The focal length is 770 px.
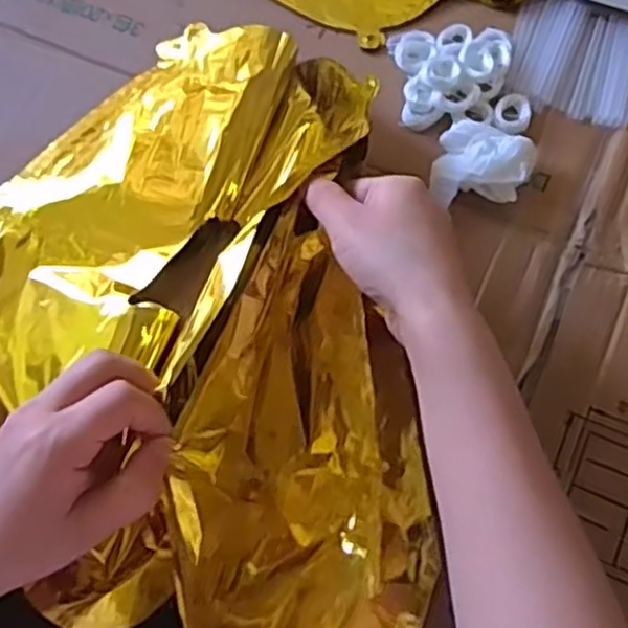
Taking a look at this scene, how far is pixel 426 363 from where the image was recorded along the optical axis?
35.4 centimetres

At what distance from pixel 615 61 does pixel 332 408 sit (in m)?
0.303

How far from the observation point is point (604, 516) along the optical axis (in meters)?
0.418

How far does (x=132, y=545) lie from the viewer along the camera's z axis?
0.383 meters

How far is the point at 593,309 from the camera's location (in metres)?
0.452

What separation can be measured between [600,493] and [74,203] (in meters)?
0.353

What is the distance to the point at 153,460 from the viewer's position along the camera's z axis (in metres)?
0.340

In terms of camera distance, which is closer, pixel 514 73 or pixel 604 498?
pixel 604 498

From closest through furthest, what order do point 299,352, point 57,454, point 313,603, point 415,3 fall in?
1. point 57,454
2. point 313,603
3. point 299,352
4. point 415,3

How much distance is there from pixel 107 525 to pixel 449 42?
373 mm

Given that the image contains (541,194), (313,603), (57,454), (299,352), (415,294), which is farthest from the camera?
(541,194)

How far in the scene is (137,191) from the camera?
1.560 feet

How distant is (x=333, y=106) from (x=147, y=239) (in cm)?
14.2

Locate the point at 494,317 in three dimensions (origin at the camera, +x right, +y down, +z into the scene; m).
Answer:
(0.107, 0.001, 0.454)

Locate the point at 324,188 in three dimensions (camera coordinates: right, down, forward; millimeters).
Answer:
(6, -66, 399)

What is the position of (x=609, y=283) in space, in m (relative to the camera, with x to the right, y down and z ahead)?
(0.176, -0.019, 0.455)

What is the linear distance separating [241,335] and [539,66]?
0.276 m

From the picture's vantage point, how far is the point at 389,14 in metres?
0.529

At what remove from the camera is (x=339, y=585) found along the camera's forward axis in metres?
0.392

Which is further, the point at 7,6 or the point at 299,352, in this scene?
the point at 7,6

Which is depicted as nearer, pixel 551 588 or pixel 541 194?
pixel 551 588

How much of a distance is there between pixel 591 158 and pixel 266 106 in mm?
210

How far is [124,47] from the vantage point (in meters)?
0.538
